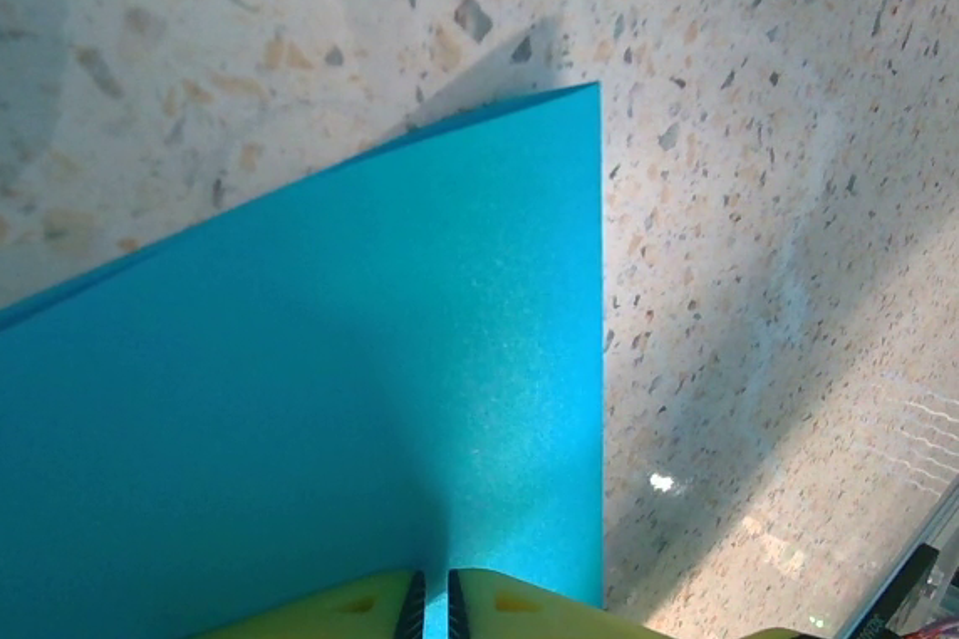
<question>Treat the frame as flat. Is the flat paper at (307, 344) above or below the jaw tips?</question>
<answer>above</answer>
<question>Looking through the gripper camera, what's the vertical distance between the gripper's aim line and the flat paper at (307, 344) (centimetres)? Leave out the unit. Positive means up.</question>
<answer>+4.5</answer>
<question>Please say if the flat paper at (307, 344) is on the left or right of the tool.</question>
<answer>left</answer>
